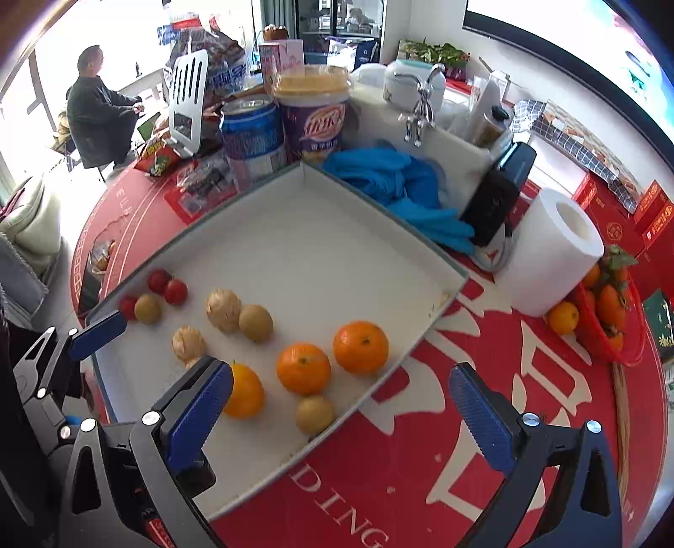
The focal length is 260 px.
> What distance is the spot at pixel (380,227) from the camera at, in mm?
231 mm
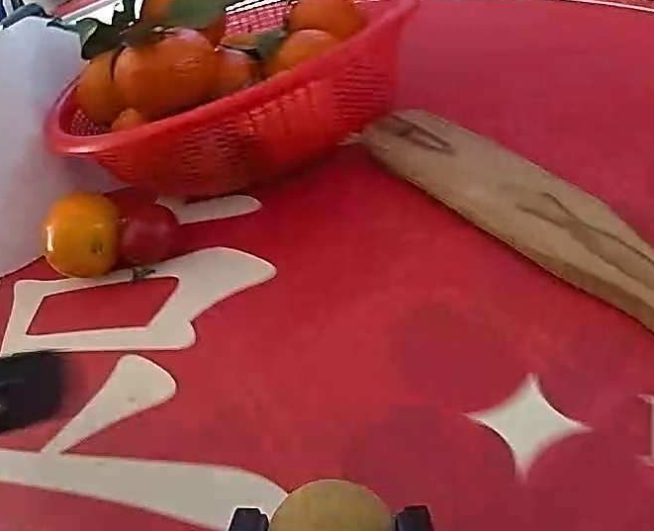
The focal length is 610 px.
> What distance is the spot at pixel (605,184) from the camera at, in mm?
185 mm
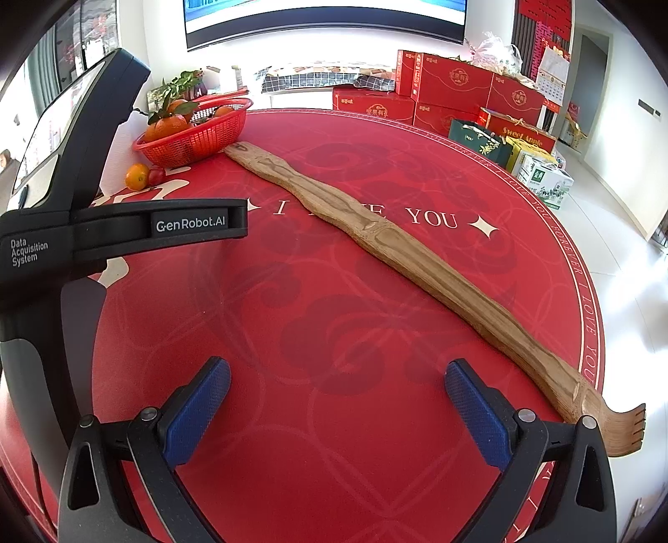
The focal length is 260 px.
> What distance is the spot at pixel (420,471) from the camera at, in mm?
83 mm
